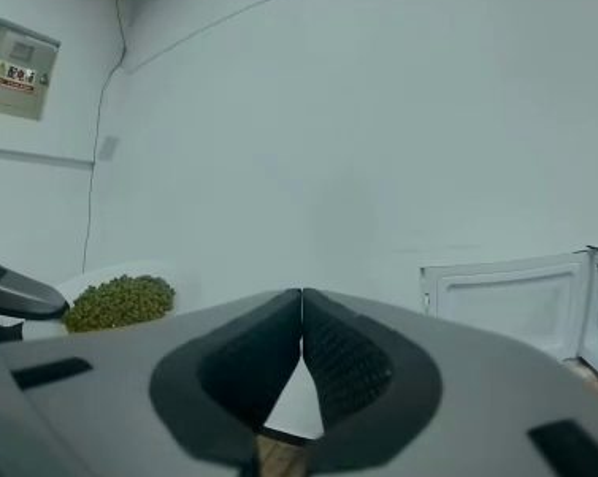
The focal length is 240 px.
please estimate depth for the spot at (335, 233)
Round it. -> 81 centimeters
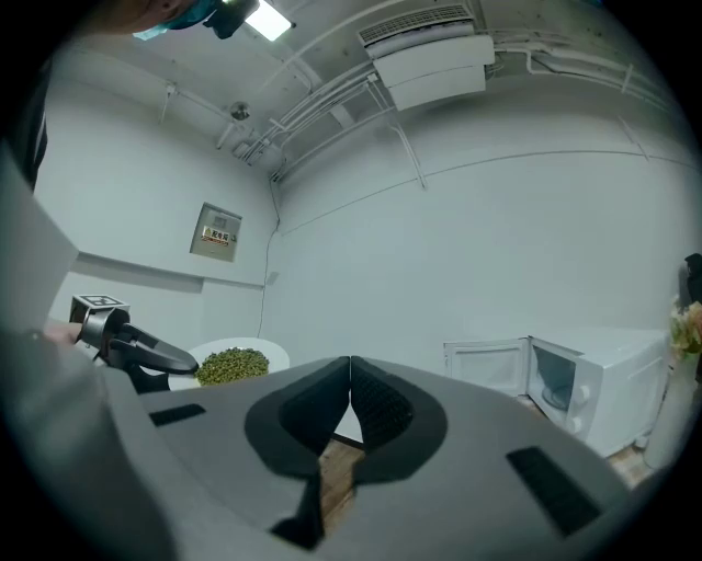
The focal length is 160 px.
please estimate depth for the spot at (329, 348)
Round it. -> 127 centimeters
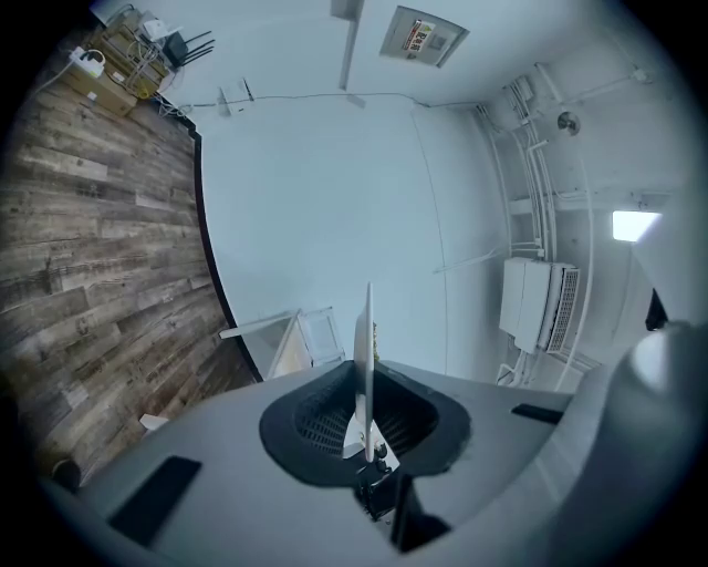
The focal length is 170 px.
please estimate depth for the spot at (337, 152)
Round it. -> 115 centimeters
